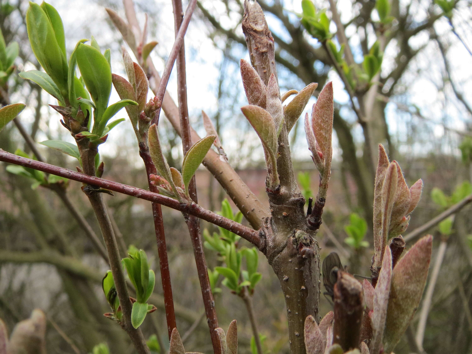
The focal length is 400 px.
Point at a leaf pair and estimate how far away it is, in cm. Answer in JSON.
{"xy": [391, 203], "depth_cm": 11.0}
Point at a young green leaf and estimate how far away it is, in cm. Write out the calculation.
Position in the image: (46, 46)
Edges: (29, 3), (66, 96)
Span in pixels = √((66 − 29)² + (96 − 3)²) = 100 px
Physical span ≈ 3.0 cm
Distance from the camera = focal length × physical span ÷ span in pixels = 400 × 3.0 ÷ 100 = 12.0 cm
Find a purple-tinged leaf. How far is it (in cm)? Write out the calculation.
Position in the image: (386, 211)
Edges: (376, 268), (393, 162)
Span in pixels = √((393 − 376)² + (268 − 162)²) = 107 px
Physical span ≈ 2.9 cm
Distance from the camera = focal length × physical span ÷ span in pixels = 400 × 2.9 ÷ 107 = 10.8 cm
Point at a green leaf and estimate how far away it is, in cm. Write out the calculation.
Position in the image: (95, 78)
Edges: (87, 45), (104, 127)
Span in pixels = √((104 − 87)² + (127 − 45)²) = 84 px
Physical span ≈ 2.6 cm
Distance from the camera = focal length × physical span ÷ span in pixels = 400 × 2.6 ÷ 84 = 12.4 cm
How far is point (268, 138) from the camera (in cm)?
11.3
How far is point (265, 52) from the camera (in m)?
0.141
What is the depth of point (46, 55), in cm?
12.0
